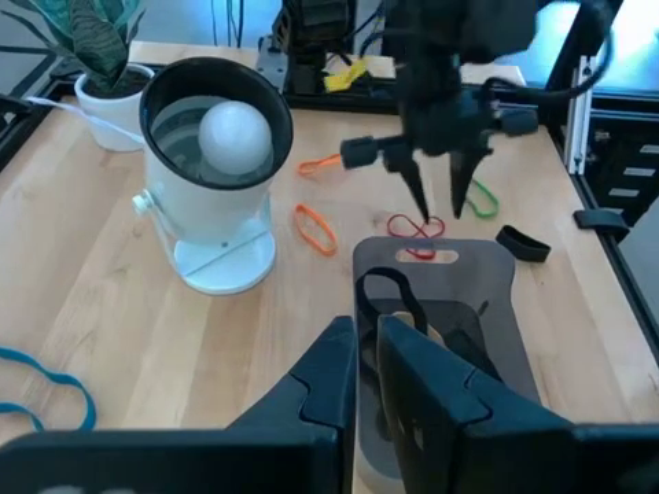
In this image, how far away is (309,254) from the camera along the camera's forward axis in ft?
1.562

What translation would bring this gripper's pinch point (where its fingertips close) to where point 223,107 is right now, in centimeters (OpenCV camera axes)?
(-8.9, -12.6, 22.7)

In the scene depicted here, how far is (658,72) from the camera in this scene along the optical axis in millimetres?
2298

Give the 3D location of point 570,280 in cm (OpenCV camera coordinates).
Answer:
(25.4, 3.6, 47.1)

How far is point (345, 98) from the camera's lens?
656 millimetres

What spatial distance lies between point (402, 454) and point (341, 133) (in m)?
0.573

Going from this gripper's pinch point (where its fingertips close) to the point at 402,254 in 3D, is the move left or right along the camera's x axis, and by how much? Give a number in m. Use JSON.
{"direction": "right", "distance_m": 0.057}

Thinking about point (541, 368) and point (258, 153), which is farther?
point (541, 368)

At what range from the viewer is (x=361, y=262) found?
38.0 cm

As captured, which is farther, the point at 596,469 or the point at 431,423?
the point at 431,423

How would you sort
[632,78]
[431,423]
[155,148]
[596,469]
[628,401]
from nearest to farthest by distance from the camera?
[596,469] < [431,423] < [155,148] < [628,401] < [632,78]

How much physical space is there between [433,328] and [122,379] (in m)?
0.277

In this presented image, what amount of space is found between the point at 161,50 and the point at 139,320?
551mm

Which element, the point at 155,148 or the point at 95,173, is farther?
the point at 95,173

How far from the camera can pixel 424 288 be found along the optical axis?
1.402 feet

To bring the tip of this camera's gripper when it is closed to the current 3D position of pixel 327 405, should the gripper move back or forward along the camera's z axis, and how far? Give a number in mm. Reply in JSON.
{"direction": "back", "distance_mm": 46}

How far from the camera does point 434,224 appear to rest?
1.697 ft

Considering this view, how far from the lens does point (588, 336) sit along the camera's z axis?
42.6 centimetres

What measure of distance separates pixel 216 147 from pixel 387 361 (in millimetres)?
277

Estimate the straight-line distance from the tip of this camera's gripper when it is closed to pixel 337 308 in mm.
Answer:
325

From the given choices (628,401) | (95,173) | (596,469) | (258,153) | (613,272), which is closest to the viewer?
(596,469)

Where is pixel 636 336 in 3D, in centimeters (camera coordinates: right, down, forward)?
(29.5, 8.7, 42.8)

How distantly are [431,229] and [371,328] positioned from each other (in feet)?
0.532

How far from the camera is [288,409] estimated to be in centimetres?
6.2

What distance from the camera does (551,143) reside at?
63.9 cm

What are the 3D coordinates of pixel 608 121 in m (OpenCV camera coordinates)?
(0.416, -0.187, 0.665)

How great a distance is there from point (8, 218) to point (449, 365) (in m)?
0.557
